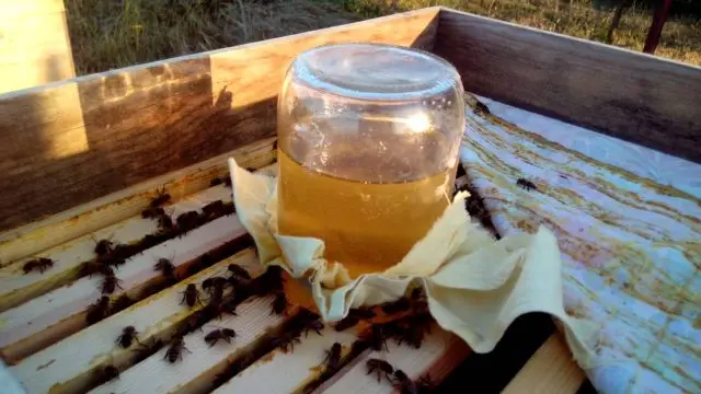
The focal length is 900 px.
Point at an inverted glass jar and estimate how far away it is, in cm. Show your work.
Position in the image: (367, 149)
Opposite edges: (352, 276), (385, 46)
Span in pixels = √((385 - 352)² + (276 - 46)²) = 232 px
Actual span ≈ 12.5 cm
Depth = focal length × actual span / span in pixels = 900 × 12.5 / 232 = 48.5 cm
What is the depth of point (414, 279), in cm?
48.6
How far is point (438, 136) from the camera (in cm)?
50.3
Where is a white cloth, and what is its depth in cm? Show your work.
Position in the image: (433, 264)
Opposite edges: (239, 218), (594, 329)
Span in pixels = √((594 - 239)² + (329 - 218)²) = 372 px
Actual span ≈ 19.9 cm
Depth = focal length × actual span / span in pixels = 900 × 19.9 / 372 = 48.1 cm
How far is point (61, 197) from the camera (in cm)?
54.0
